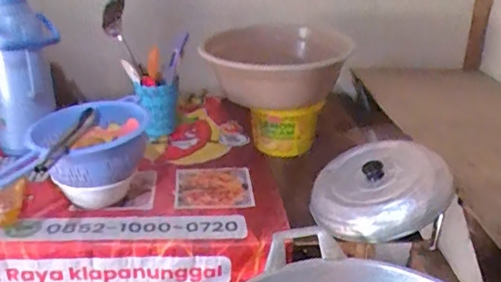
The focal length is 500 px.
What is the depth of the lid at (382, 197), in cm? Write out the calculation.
Edge pixels: (311, 191), (455, 191)
Physical size: about 26.0 cm
Apparent size = 455 - 311 = 144 px
Distance = focal length * physical size / apparent size = 500 * 26.0 / 144 = 90.3 cm
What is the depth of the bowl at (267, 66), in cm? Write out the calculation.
Edge pixels: (198, 48), (355, 48)
Physical size: about 35.1 cm
Apparent size = 355 - 198 = 157 px
Distance = focal length * physical size / apparent size = 500 * 35.1 / 157 = 111.8 cm
